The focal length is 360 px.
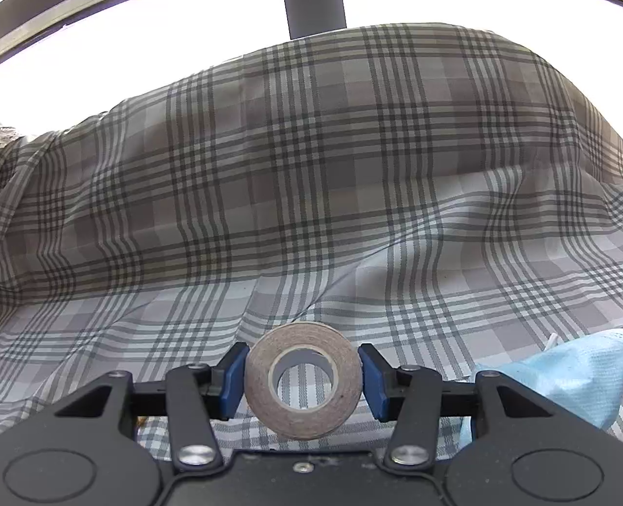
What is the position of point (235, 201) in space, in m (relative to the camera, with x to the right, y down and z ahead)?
(-0.070, -0.048, 0.330)

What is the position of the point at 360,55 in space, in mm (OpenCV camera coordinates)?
(47, -188, 307)

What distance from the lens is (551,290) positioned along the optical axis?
0.259m

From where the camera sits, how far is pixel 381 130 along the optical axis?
12.25 inches

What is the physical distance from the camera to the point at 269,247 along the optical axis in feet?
1.114

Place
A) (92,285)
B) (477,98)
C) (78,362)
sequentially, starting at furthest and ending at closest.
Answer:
(92,285)
(477,98)
(78,362)

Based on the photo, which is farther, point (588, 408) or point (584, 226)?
point (584, 226)

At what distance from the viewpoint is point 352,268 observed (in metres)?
0.290

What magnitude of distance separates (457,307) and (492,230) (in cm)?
9.5

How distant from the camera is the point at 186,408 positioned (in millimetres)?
71

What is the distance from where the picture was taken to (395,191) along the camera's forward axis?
0.326 m

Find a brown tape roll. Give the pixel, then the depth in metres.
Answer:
[304, 380], 0.223 metres

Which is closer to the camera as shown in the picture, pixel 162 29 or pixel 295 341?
pixel 295 341

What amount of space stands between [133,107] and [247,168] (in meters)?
0.149

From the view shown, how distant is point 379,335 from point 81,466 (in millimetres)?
226

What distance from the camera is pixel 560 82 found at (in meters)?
0.318

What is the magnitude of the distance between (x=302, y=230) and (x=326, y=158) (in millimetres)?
69

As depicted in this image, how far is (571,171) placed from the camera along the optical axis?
313mm
